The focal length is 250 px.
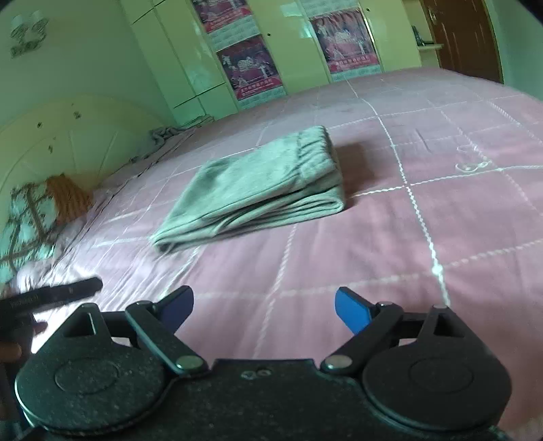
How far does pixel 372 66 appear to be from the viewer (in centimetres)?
149.0

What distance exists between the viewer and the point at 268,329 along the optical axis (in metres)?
0.193

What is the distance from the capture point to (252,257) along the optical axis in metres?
0.274

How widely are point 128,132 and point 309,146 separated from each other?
165.5cm

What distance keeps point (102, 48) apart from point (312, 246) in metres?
2.147

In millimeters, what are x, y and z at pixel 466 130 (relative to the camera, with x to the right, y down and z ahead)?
(371, -192, 329)

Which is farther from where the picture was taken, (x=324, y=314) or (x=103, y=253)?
(x=103, y=253)

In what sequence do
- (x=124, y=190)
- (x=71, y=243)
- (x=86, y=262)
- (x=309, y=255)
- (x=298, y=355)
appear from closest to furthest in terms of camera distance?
(x=298, y=355) → (x=309, y=255) → (x=86, y=262) → (x=71, y=243) → (x=124, y=190)

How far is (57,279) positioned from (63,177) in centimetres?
65.3

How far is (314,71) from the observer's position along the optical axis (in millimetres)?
1614

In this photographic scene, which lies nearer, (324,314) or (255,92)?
(324,314)

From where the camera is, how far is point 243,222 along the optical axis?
311mm

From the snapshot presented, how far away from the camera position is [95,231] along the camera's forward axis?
67.8 centimetres

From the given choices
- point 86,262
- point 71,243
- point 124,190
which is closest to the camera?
point 86,262

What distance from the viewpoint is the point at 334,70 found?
62.09 inches

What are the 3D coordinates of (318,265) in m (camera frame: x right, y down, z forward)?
(0.047, 0.030, 0.229)

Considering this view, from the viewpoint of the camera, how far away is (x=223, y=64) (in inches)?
65.95

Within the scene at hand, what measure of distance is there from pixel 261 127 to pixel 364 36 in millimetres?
1454

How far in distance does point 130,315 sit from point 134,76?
2.240 m

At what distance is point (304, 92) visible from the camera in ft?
3.536

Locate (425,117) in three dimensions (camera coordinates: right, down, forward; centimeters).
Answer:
(33.9, -25.0, 42.2)

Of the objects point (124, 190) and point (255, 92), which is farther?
point (255, 92)

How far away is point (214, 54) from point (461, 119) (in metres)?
1.929
